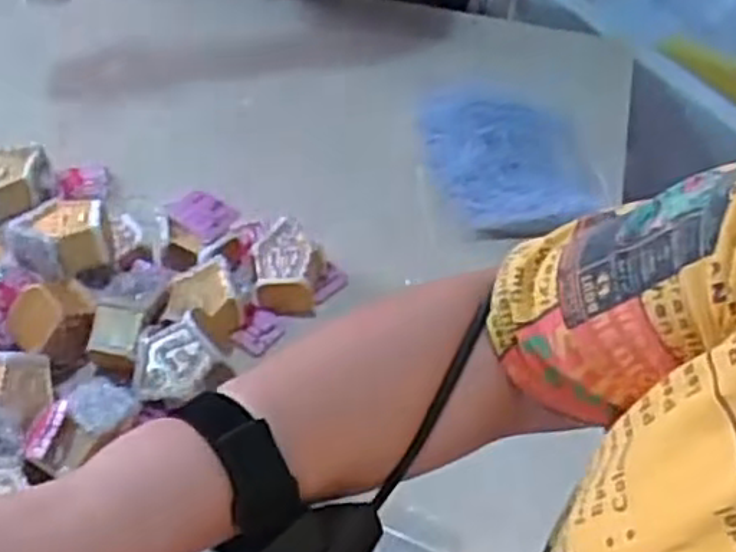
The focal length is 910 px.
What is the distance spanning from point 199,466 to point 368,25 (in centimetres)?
89.1

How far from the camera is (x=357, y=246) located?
978 mm

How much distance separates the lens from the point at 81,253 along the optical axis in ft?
2.496

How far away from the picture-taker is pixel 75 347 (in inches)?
29.50

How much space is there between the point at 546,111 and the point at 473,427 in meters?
0.727

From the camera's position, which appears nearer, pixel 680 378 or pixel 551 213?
pixel 680 378

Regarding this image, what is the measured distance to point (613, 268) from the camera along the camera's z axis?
358 mm

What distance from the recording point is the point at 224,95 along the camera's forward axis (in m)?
1.075

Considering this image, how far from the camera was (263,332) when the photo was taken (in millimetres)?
815

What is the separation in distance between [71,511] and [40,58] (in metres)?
0.876

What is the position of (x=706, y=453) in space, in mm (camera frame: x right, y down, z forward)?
(102, 54, 287)

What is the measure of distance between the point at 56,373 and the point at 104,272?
0.097 metres

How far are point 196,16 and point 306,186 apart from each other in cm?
30.0

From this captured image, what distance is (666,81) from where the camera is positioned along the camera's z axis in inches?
45.42

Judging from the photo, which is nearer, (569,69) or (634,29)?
(569,69)

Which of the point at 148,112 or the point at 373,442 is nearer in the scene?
the point at 373,442

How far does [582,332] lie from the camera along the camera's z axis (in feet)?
1.207

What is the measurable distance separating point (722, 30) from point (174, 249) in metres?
0.882

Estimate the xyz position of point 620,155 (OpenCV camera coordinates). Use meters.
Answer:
(0.284, -0.136, 1.059)

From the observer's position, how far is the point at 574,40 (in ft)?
3.801

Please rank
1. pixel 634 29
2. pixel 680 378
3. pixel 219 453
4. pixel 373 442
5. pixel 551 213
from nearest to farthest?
pixel 680 378 → pixel 219 453 → pixel 373 442 → pixel 551 213 → pixel 634 29

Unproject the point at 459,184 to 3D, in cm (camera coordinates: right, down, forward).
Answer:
(9.2, -9.3, 93.8)

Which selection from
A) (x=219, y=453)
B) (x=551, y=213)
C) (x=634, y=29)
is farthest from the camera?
(x=634, y=29)
